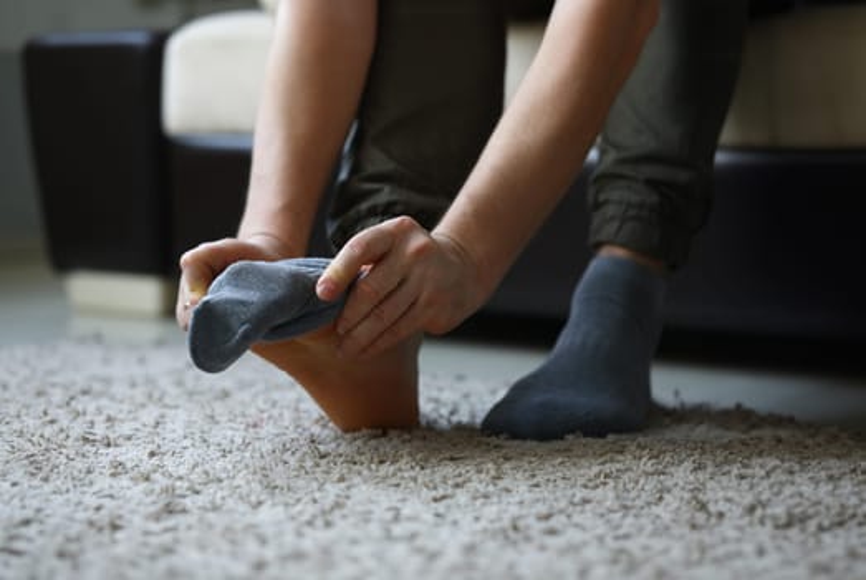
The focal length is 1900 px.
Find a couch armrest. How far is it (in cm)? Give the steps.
Position in the image: (100, 148)
Edge pixels: (86, 33), (115, 270)
Span in the image = sqrt((115 - 86)**2 + (270 - 33)**2) = 239 px
True span ~ 33.4 cm
Depth = focal length * true span / span in the image = 1900 * 33.4 / 239 = 265.5 cm
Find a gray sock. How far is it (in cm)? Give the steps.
Position in the image: (591, 360)
Edge pixels: (537, 438), (653, 272)
Span in the image = sqrt((653 - 537)**2 + (438 - 272)**2) = 203 px
True span ~ 18.5 cm
Depth = focal length * true span / span in the image = 1900 * 18.5 / 203 = 173.2 cm
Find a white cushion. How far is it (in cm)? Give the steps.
Position in the image: (216, 73)
Edge pixels: (182, 133), (250, 10)
Span in the image = sqrt((250 - 182)**2 + (133 - 10)**2) = 141 px
True span ~ 18.7 cm
Depth = focal length * true span / span in the image = 1900 * 18.7 / 141 = 252.0 cm
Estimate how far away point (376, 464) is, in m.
1.575
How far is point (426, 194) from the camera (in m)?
1.762
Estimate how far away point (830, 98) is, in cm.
208.0
